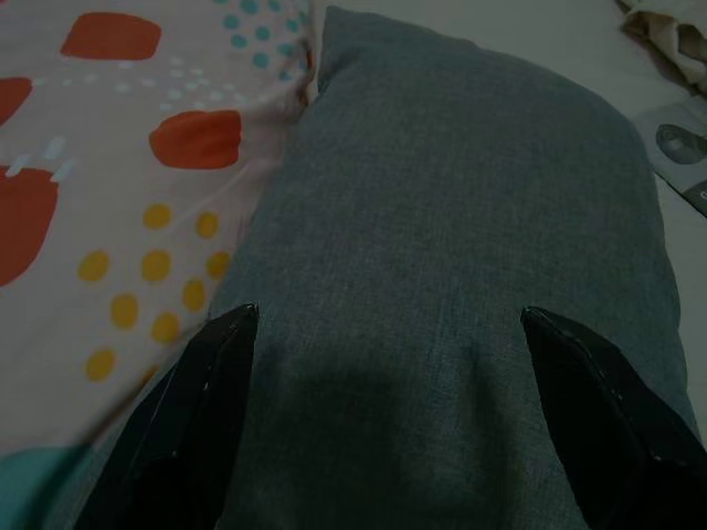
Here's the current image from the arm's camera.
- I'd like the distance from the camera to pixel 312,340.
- 168 mm
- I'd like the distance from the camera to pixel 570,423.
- 88 mm
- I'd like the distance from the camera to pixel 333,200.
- 209 mm
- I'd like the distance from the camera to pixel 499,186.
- 222 mm
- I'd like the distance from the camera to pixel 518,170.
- 231 mm
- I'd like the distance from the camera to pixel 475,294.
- 186 mm
